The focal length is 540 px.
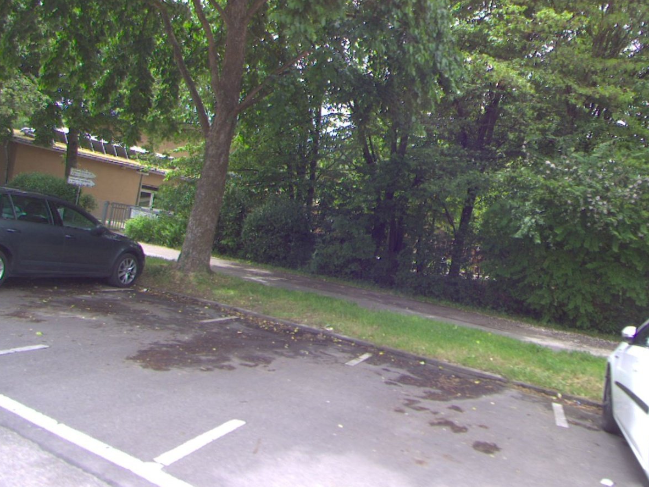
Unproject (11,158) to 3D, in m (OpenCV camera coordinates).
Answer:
(-16.88, -4.53, 32.69)

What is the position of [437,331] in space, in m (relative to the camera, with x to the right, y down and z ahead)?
(1.90, 1.43, 8.94)

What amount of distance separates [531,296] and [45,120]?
922 inches

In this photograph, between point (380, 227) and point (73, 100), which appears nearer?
point (380, 227)

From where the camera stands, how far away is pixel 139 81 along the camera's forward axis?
16.0m

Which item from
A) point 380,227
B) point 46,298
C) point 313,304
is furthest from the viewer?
point 380,227

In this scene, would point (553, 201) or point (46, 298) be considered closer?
point (46, 298)

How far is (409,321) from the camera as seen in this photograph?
9.58 meters

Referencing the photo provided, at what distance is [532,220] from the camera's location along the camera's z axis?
12326mm

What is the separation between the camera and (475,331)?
9241 millimetres

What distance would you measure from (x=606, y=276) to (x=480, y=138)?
43.0ft

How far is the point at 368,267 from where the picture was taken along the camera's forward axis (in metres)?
17.6

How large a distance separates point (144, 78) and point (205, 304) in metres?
8.19

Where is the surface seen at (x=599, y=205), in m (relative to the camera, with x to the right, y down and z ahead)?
(5.73, -0.76, 10.61)

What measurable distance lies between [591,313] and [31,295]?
11.0m

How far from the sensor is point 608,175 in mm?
11175

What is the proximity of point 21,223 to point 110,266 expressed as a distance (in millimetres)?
1886

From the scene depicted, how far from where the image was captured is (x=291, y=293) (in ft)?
38.4

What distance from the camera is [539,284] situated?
12.8 metres

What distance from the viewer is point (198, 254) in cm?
1166

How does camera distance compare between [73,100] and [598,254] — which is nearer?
[598,254]

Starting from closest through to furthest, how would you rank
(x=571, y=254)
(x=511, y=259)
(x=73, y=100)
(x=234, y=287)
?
(x=234, y=287) < (x=571, y=254) < (x=511, y=259) < (x=73, y=100)

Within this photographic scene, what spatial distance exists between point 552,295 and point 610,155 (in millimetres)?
3472
